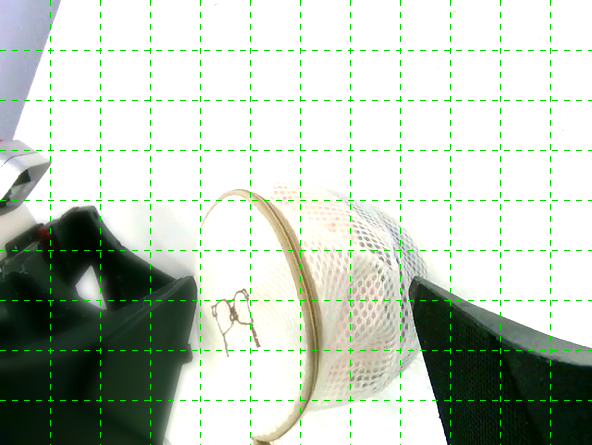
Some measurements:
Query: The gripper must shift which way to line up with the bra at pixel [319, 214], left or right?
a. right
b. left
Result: a
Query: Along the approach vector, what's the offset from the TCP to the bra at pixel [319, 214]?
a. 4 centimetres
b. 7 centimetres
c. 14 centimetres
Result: b
